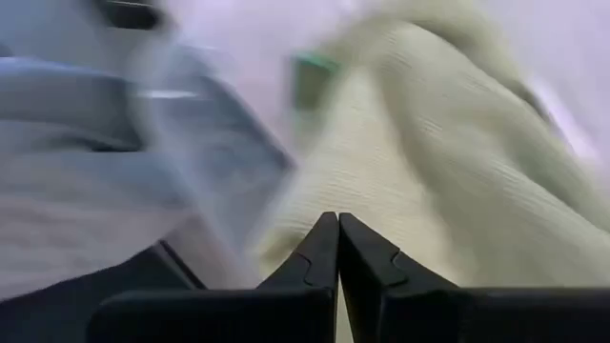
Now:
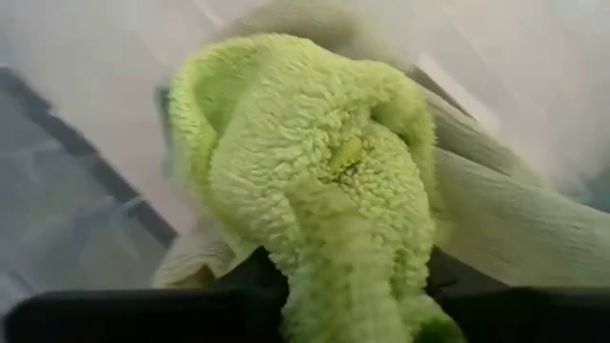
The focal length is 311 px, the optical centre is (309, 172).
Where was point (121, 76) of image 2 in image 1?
[261, 39]
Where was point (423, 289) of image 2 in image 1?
on the gripper
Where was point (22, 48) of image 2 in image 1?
[186, 17]
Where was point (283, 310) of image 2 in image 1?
on the gripper
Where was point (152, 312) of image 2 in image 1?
on the gripper
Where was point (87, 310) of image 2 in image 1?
on the gripper
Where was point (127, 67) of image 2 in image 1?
[266, 31]
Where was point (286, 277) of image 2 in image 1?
on the gripper
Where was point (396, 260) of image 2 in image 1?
moved
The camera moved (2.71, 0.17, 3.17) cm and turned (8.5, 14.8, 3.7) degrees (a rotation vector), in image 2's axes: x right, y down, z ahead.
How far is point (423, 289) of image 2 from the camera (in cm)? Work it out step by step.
In image 1: it moves with the camera, so can't triangulate
Depth by eye ≈ 6.2 cm
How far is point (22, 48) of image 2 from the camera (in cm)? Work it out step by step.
In image 1: (186, 17)
Lens distortion: small
With the camera's turn undone = (186, 17) rotated by (-8.5, -14.8, -3.7) degrees = (82, 64)
Shift in x = 82 − 22 = 60 px
Pixels from centre = 82 − 309 = -227 px
Depth = (focal length × move right − pixels from centre × move ahead) ÷ shift = (311 × 2.71 − (-227) × 3.17) ÷ 60 = (842.81 − (-719.59)) ÷ 60 = 1562.4 ÷ 60 = 26.0 cm
